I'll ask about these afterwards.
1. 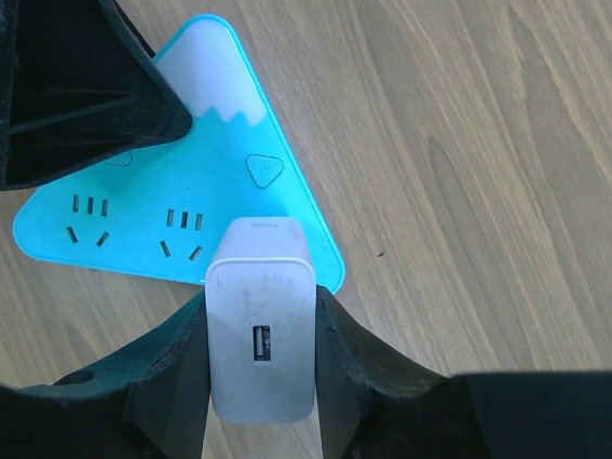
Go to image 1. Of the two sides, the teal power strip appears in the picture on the left.
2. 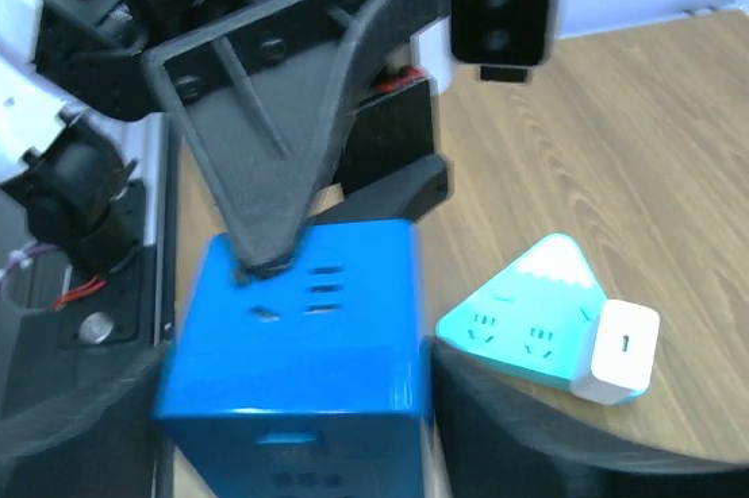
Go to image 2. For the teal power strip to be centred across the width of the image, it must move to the left.
